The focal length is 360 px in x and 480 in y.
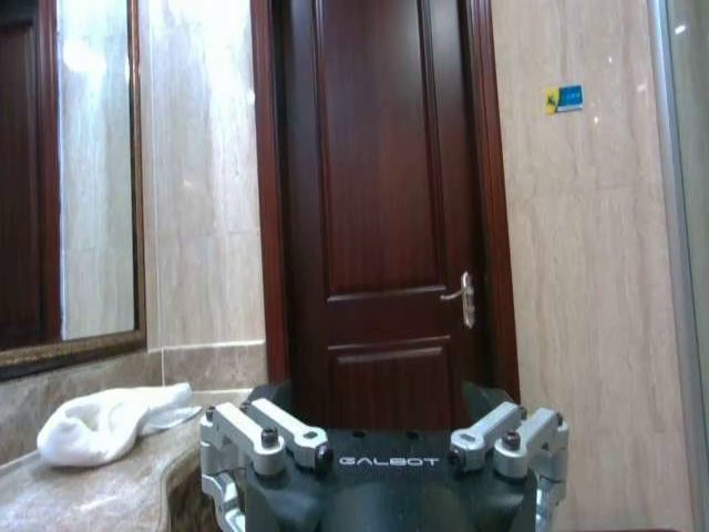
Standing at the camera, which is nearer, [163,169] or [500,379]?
[500,379]

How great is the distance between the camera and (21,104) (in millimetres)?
1443

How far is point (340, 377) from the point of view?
52.55 inches

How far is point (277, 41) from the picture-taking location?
1.356 m

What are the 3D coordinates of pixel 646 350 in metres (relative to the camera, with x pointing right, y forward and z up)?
(0.931, 1.160, -0.198)

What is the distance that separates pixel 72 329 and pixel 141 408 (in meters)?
0.701

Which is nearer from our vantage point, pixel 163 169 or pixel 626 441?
pixel 626 441

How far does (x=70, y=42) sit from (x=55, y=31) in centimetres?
5.0

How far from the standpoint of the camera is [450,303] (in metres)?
1.313

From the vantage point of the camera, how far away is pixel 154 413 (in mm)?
874

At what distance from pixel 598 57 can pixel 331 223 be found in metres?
1.013

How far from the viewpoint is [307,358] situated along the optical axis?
52.90 inches

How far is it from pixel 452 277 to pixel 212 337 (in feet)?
2.851

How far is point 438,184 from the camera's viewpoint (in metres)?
1.334

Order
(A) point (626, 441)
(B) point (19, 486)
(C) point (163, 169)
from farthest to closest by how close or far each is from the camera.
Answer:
(C) point (163, 169)
(A) point (626, 441)
(B) point (19, 486)

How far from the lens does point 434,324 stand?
131.6 cm

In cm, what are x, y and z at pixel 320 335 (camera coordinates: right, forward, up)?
(-13.8, 134.5, -18.3)

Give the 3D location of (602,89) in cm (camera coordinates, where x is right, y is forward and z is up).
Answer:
(82.5, 121.5, 45.5)

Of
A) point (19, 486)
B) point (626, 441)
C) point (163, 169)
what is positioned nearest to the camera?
point (19, 486)

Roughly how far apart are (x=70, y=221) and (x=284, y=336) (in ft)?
2.794

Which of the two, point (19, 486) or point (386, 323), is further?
point (386, 323)

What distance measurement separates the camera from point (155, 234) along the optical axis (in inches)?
51.29

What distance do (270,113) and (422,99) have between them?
55.8 centimetres
